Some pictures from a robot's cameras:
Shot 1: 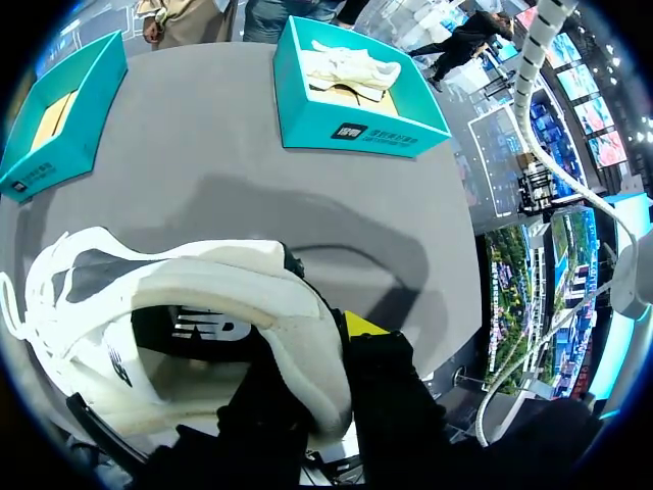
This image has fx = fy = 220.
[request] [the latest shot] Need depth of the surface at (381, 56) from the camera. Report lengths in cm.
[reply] From the look of it, the surface at (381, 56) is 43.7 centimeters from the camera.
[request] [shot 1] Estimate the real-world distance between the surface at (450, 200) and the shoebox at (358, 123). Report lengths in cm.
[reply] The straight-line distance between the surface at (450, 200) and the shoebox at (358, 123) is 43.1 centimeters.
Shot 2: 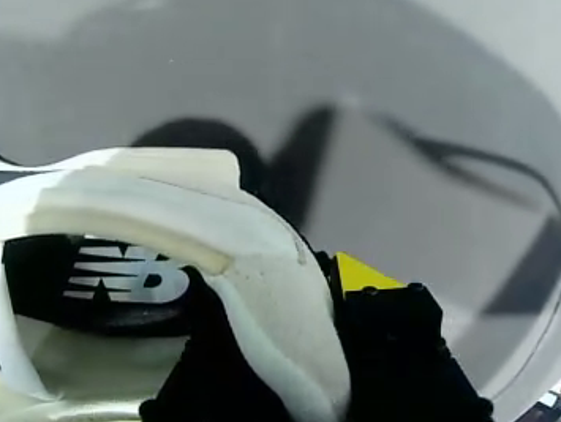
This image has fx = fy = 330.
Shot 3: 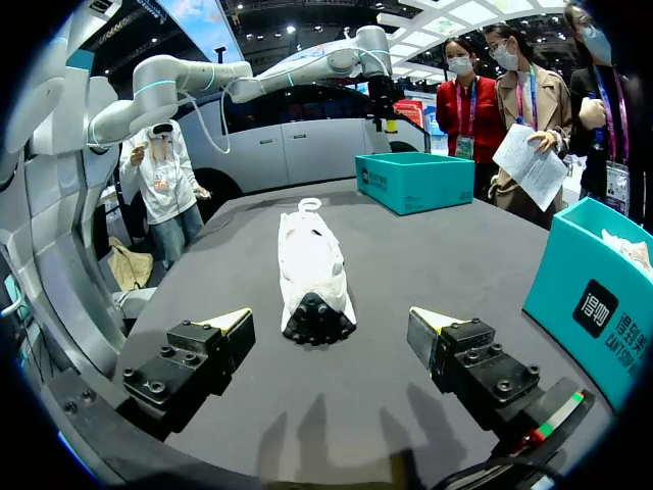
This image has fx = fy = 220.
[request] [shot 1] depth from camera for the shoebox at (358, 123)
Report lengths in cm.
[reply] Relative to the camera, the shoebox at (358, 123) sits at a depth of 34.1 centimeters.
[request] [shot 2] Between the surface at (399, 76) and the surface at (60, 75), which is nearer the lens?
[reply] The surface at (60, 75) and the surface at (399, 76) differ in depth, and the closer of them is the surface at (60, 75).
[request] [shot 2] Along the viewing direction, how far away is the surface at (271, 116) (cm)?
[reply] The estimated depth of the surface at (271, 116) from the camera is 16.3 centimeters.
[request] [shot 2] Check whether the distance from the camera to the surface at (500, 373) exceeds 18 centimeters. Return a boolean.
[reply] True
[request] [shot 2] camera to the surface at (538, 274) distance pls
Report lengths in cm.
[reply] The distance between the camera and the surface at (538, 274) comes out to 25.4 centimeters.
